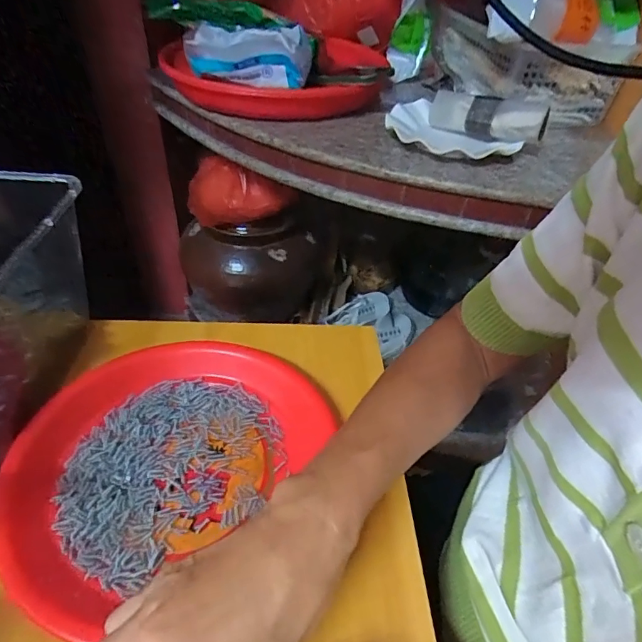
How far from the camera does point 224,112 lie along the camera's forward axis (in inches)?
25.44

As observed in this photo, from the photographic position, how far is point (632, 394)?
20.5cm

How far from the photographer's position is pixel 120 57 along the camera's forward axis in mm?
709

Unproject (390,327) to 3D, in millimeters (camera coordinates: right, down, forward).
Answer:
(154, 15, 1023)

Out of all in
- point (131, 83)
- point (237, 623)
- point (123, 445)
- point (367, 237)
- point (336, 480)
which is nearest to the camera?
point (237, 623)

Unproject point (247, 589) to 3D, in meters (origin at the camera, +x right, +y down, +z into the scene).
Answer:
(-0.033, 0.119, 0.205)

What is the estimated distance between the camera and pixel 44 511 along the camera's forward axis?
0.314 metres

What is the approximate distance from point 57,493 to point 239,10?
0.668 m

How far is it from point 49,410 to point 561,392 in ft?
1.151

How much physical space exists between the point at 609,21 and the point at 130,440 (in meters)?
0.833

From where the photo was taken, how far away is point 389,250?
3.790ft

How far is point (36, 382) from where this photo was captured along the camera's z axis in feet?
1.171

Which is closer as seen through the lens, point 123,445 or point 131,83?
point 123,445

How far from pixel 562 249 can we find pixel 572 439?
0.114m

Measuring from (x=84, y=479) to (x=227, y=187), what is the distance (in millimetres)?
630

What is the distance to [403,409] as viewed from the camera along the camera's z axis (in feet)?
0.996

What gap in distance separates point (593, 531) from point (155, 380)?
332 millimetres

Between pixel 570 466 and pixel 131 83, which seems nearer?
pixel 570 466

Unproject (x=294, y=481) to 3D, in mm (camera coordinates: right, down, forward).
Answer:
(-14, 87, 250)

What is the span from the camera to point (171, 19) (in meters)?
0.722

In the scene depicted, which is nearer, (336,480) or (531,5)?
(336,480)

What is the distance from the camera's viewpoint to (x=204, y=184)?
0.870m

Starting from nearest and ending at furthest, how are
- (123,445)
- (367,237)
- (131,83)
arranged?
(123,445) → (131,83) → (367,237)
